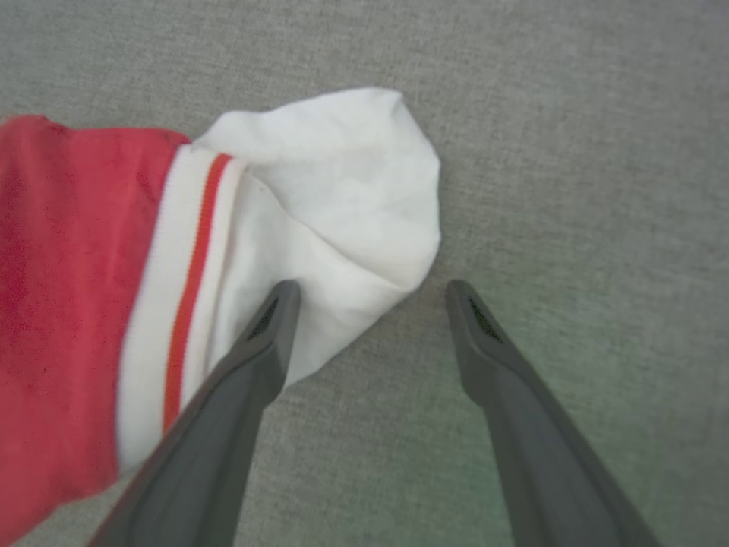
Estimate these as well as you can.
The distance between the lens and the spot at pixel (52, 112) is 0.12m.
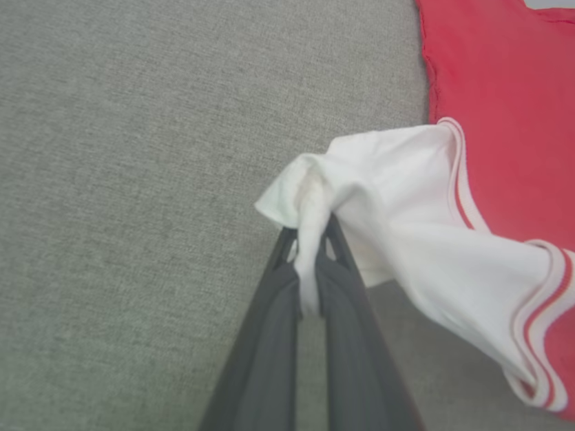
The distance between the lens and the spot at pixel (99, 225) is 0.14m.
